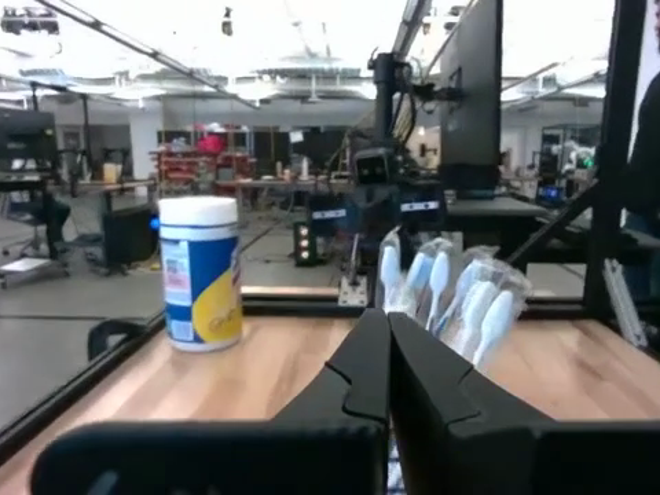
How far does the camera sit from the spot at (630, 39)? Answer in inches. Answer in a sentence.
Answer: I'd estimate 27.9 inches.
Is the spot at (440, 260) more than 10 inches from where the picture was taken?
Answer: Yes
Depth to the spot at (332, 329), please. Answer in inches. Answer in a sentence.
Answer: It's about 30.4 inches away.
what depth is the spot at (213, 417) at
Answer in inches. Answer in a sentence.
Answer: Its depth is about 20.0 inches.
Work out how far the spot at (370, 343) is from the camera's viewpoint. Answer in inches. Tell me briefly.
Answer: Looks like 3.3 inches.
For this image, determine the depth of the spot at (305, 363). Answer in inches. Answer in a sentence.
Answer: It's roughly 25.3 inches from the lens.
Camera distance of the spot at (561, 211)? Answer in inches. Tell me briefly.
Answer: Depth: 31.7 inches.
